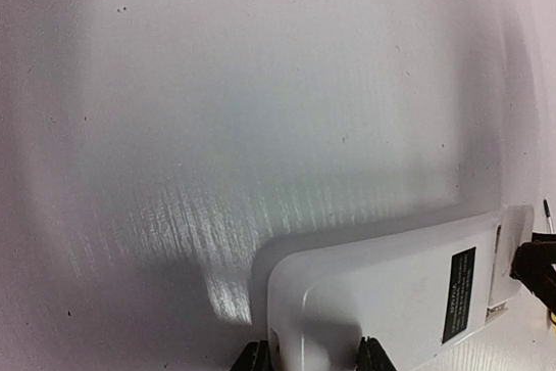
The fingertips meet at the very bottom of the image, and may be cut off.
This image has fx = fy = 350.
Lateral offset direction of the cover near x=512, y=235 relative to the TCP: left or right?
Right.

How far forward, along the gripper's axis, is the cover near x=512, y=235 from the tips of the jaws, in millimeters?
54 millimeters.

